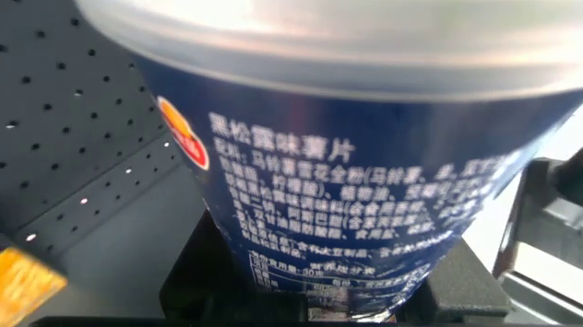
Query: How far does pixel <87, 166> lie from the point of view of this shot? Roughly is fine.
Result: 11 in
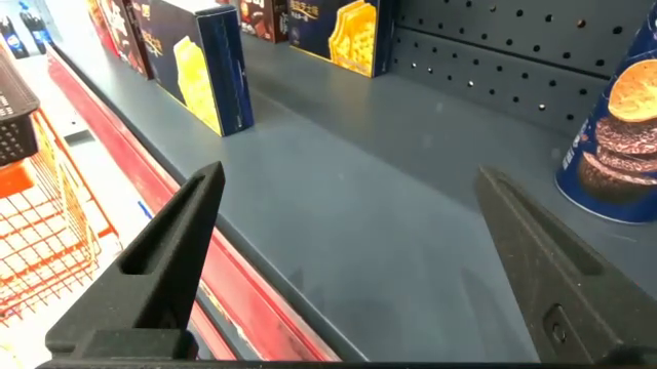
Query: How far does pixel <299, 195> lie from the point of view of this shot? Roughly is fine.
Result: 10 in
